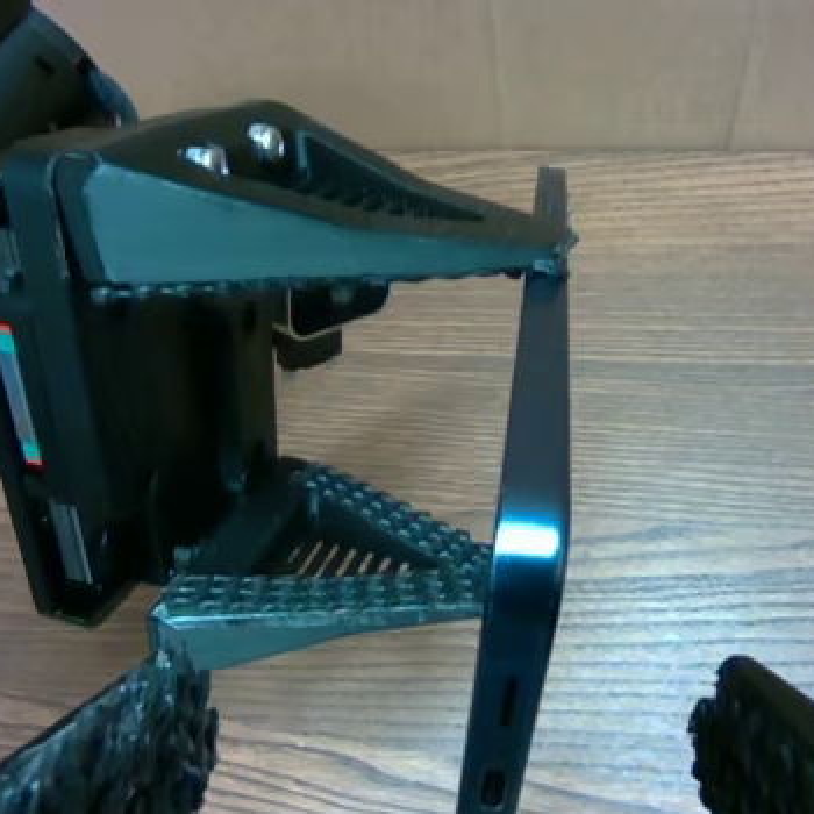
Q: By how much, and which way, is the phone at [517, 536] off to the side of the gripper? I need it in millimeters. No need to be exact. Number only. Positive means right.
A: +5
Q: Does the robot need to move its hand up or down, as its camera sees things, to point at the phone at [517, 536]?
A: up
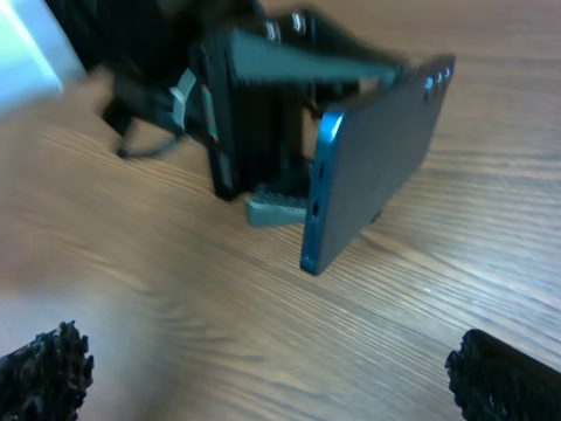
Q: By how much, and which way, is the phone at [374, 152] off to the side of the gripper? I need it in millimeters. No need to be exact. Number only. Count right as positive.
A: +42
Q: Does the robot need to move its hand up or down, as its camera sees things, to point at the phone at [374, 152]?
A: up
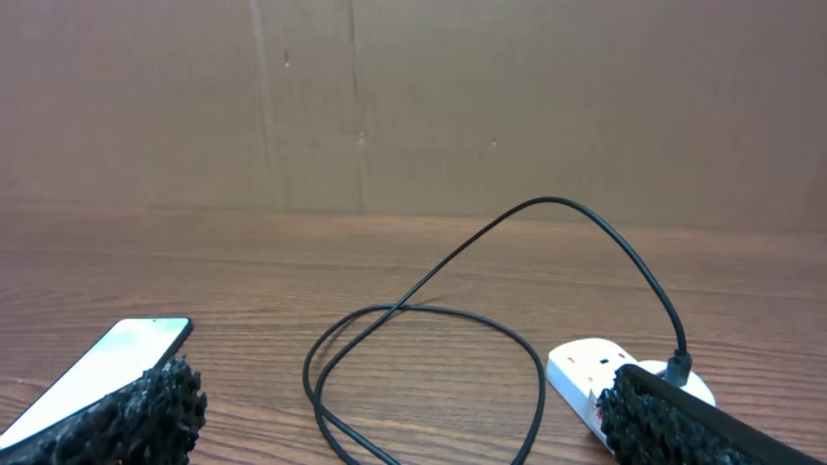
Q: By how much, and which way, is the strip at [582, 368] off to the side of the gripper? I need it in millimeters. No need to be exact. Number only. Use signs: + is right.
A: +129
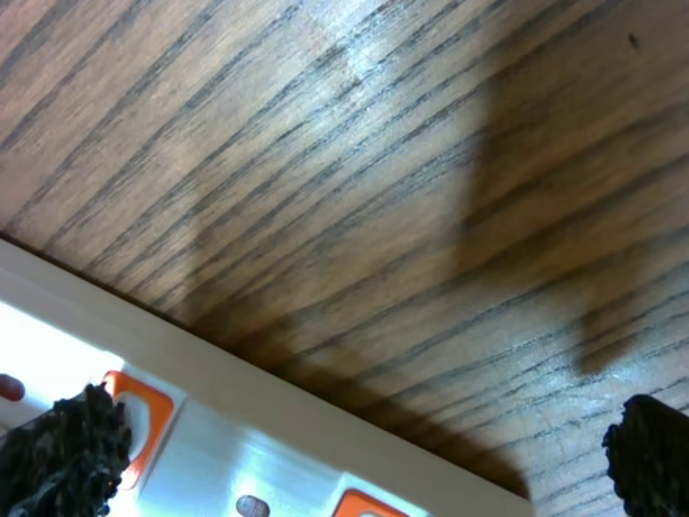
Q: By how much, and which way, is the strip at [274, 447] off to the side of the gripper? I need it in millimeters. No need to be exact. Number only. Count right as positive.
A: -20
